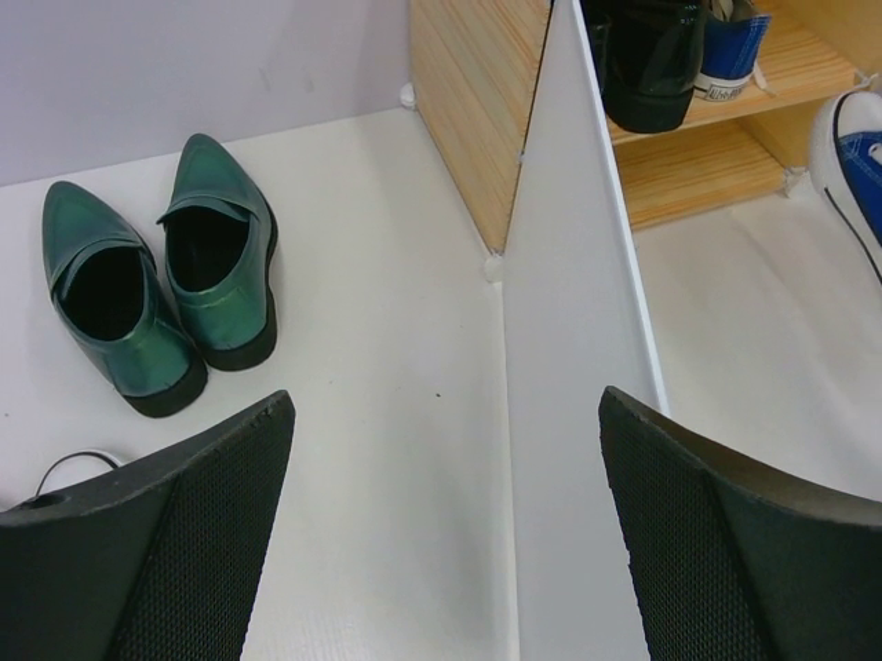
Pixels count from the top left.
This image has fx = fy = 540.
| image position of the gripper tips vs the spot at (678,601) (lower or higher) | higher |
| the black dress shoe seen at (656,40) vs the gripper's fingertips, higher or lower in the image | higher |
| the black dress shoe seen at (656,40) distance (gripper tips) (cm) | 43 |
